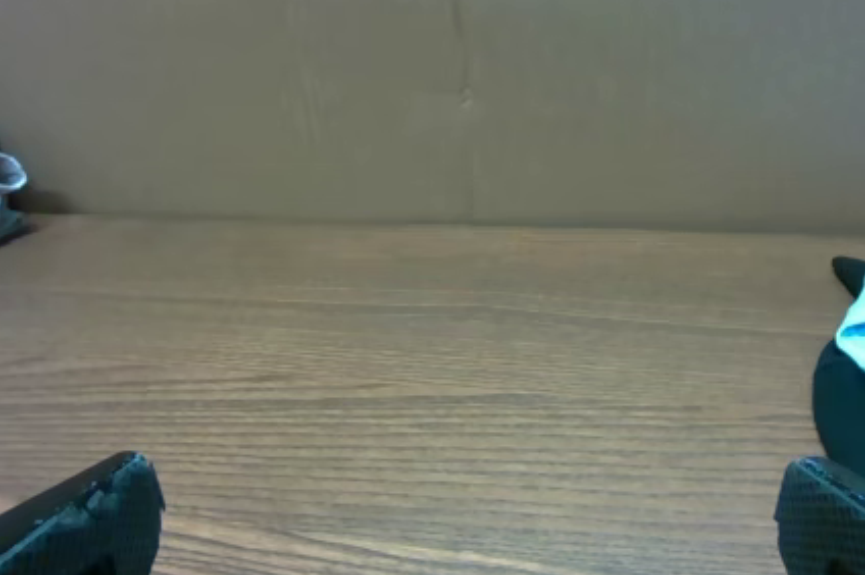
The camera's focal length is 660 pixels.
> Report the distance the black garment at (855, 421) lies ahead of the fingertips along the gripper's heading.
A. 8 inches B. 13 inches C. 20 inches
A. 8 inches
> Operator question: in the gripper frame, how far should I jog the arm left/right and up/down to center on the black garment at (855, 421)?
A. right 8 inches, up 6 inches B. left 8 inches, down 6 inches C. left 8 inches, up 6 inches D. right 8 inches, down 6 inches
D. right 8 inches, down 6 inches
